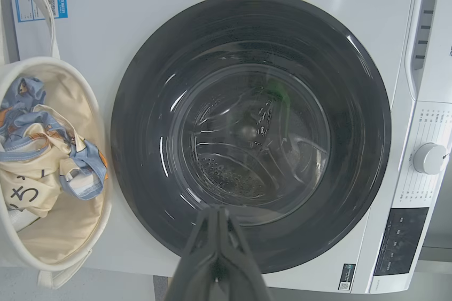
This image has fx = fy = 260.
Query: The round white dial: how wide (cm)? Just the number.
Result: 5
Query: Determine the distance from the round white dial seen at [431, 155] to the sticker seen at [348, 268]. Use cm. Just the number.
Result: 26
